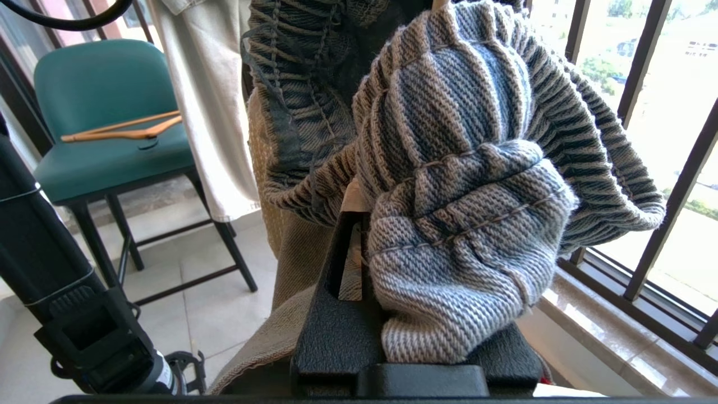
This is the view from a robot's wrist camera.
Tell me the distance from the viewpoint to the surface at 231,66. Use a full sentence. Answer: Relative to the camera, the surface at 231,66 sits at a depth of 32.4 in.
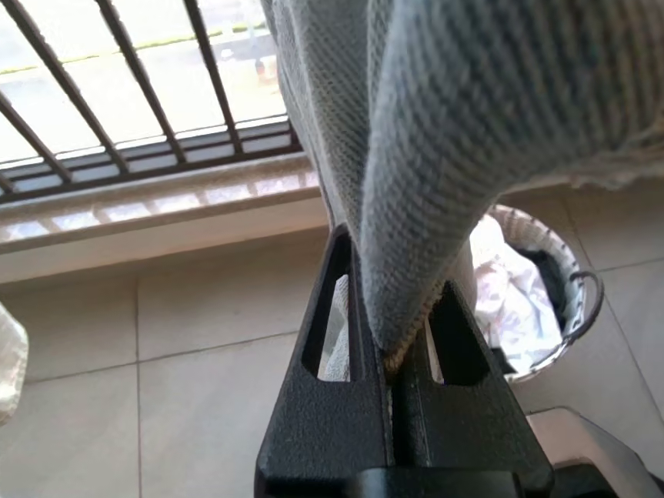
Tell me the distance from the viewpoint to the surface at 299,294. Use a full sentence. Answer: Relative to the camera, the surface at 299,294 sits at a depth of 56.8 in.
